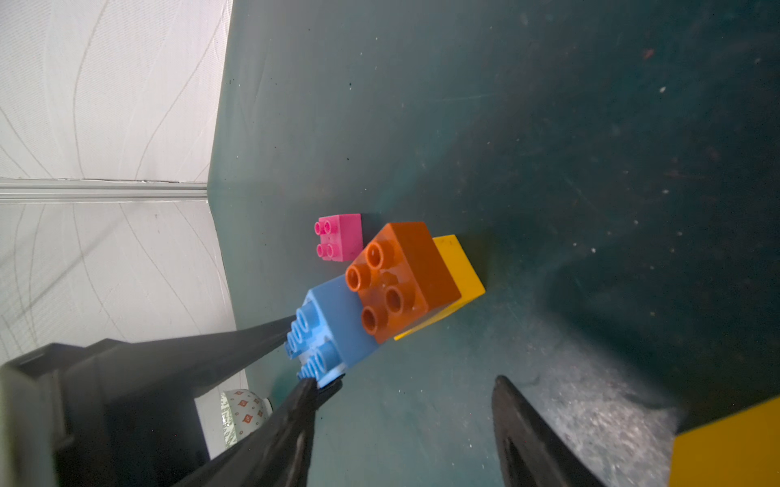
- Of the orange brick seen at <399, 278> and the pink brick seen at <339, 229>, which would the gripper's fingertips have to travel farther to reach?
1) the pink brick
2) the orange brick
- 1
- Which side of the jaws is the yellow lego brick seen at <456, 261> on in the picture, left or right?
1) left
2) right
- 2
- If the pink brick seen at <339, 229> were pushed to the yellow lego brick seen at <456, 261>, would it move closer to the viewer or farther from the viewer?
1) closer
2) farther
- 1
